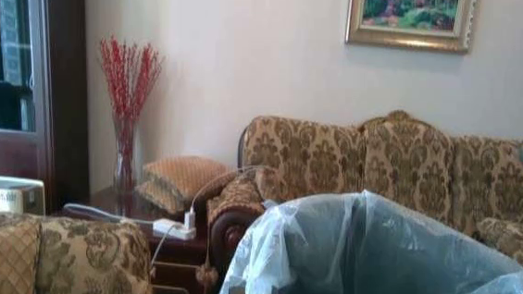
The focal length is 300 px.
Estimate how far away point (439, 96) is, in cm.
198.5
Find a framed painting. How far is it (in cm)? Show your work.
Location: (412, 8)
Edges: (350, 1), (473, 11)
Span in pixels = √((473 - 350)² + (11 - 1)²) = 123 px
True span ≈ 76.7 cm
Depth = focal length · true span / span in pixels = 300 · 76.7 / 123 = 187.1 cm
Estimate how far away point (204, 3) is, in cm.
198.0
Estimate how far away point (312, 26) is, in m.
1.969
